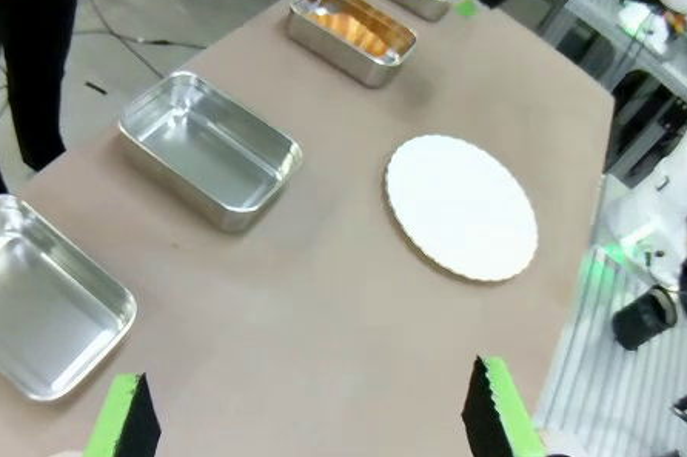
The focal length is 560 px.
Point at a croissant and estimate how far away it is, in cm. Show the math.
Location: (335, 25)
Edges: (325, 13), (387, 51)
Apparent span = sqrt((387 - 325)^2 + (51 - 13)^2) = 73 px
Physical span ≈ 11.5 cm
Distance from the camera = focal length * physical span / apparent span = 560 * 11.5 / 73 = 88.2 cm
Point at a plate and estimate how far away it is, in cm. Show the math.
Location: (461, 205)
Edges: (401, 146), (523, 268)
Apparent span = sqrt((523 - 401)^2 + (268 - 146)^2) = 173 px
Physical span ≈ 22.7 cm
Distance from the camera = focal length * physical span / apparent span = 560 * 22.7 / 173 = 73.5 cm
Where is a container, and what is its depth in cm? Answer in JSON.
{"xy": [214, 154], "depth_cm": 64.2}
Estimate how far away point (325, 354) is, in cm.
54.8
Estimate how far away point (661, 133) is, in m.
1.863
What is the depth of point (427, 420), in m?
0.537
